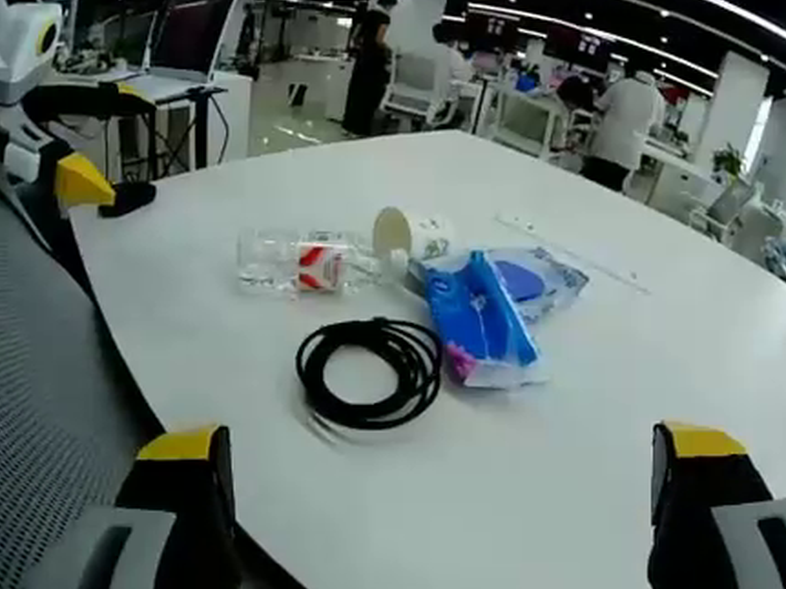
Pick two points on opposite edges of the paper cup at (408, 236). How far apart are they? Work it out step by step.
Physical span: about 9.3 cm
Opposite edges: (373, 230), (451, 244)
Apparent span = sqrt((451 - 373)^2 + (244 - 230)^2) = 79 px
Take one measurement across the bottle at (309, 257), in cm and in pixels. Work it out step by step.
Physical span: about 5.8 cm
Opposite edges: (309, 232), (309, 290)
Apparent span = 290 - 232 = 58 px
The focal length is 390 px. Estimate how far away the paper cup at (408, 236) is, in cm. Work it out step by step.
Depth = focal length * physical span / apparent span = 390 * 9.3 / 79 = 45.9 cm
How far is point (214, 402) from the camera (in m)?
0.238
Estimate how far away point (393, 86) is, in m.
2.928
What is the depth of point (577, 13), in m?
4.881
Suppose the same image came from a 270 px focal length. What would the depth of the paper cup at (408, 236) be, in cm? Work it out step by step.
Depth = focal length * physical span / apparent span = 270 * 9.3 / 79 = 31.8 cm
